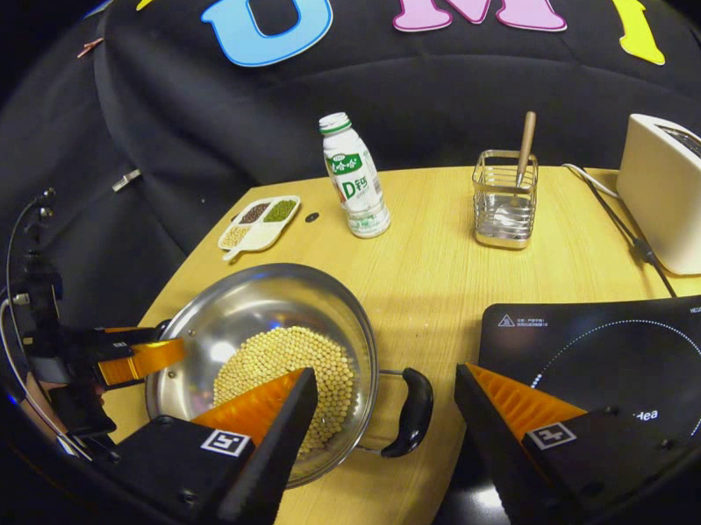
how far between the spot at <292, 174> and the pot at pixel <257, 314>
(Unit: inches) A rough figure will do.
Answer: ~21 inches
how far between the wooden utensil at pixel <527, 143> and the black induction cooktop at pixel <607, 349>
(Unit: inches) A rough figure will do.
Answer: ~12 inches
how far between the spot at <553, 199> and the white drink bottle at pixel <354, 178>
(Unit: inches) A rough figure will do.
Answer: ~13 inches
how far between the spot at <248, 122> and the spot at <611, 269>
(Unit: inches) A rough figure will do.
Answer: ~32 inches
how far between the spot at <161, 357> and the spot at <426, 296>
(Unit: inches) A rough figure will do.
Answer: ~12 inches
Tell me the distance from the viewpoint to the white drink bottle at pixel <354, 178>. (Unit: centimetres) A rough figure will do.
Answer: ~35 centimetres
